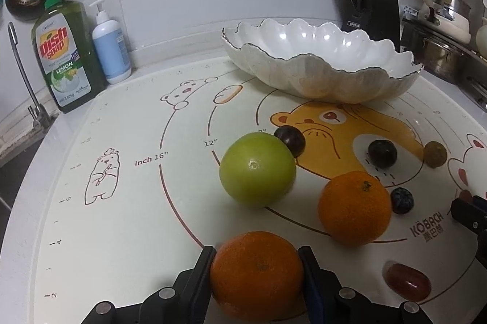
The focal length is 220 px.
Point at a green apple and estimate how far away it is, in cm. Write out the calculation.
Position in the image: (258, 167)
Endpoints: (231, 196), (284, 143)
Size in pixels = √((284 − 231)² + (196 − 143)²) = 75 px
Physical size ≈ 4.5 cm
Depth = focal length × physical size ÷ size in pixels = 220 × 4.5 ÷ 75 = 13.2 cm
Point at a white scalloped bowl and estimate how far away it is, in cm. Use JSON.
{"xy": [298, 68], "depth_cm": 17.9}
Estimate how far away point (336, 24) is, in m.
0.43
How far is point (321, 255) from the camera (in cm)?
13.2
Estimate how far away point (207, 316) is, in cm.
11.1
